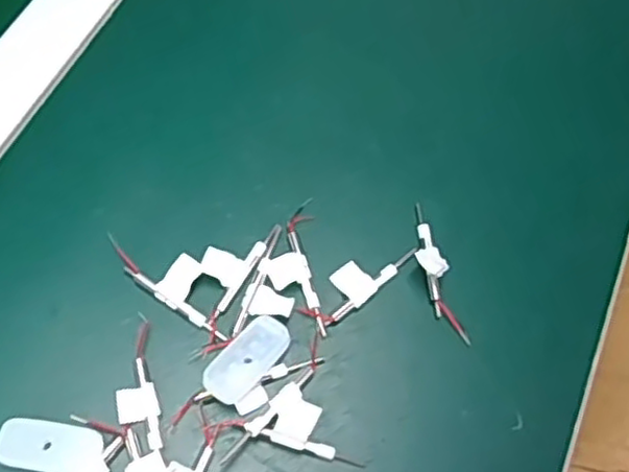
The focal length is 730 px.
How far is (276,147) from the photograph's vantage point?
38.2 cm

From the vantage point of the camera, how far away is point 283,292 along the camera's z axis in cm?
33.7

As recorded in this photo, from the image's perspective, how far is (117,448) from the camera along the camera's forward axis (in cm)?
29.6

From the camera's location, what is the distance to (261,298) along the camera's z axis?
1.091ft

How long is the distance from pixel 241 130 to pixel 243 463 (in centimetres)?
17.2

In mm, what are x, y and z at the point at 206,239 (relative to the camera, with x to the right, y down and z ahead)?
(-52, 2, 343)

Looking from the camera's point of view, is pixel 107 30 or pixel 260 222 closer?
pixel 260 222

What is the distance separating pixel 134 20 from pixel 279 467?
0.820ft

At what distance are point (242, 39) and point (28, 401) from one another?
0.232 m

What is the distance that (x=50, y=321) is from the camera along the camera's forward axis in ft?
1.050

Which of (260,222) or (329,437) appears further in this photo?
(260,222)

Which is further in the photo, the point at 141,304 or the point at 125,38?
the point at 125,38

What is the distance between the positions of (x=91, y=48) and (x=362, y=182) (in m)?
0.162

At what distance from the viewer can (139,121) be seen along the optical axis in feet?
1.231

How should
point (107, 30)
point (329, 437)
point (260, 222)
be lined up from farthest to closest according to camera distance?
1. point (107, 30)
2. point (260, 222)
3. point (329, 437)

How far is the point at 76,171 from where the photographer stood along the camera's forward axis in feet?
1.166

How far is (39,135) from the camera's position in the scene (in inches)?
14.19

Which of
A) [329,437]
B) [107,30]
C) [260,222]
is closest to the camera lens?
[329,437]

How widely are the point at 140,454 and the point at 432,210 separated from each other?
0.181 m

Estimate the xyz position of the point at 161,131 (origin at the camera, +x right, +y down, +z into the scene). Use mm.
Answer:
(-80, -54, 375)

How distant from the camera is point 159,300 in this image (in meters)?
0.327

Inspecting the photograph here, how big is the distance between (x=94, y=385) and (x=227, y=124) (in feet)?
0.503

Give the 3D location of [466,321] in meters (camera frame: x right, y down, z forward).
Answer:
(0.072, 0.040, 0.344)
